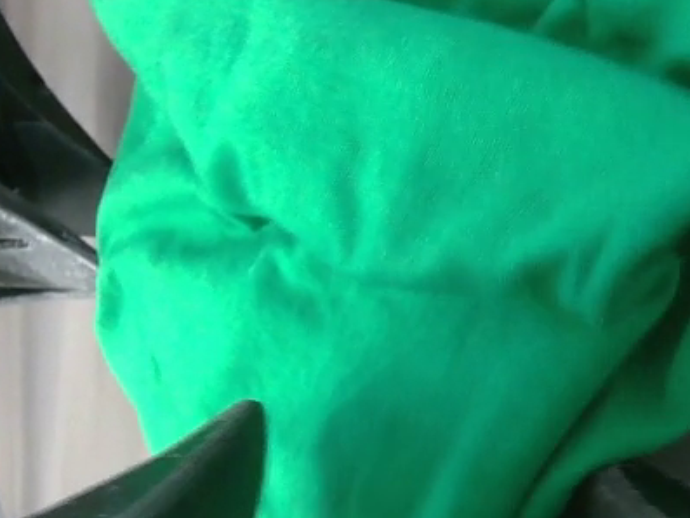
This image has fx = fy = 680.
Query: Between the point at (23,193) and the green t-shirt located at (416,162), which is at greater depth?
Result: The point at (23,193) is the more distant one.
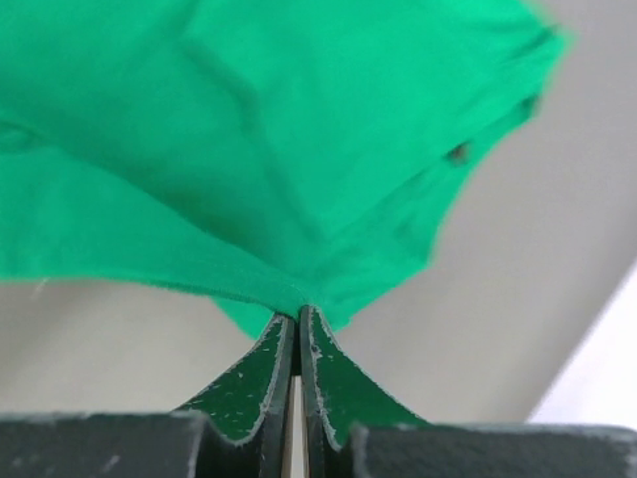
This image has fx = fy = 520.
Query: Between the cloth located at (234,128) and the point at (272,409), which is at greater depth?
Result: The cloth located at (234,128) is the more distant one.
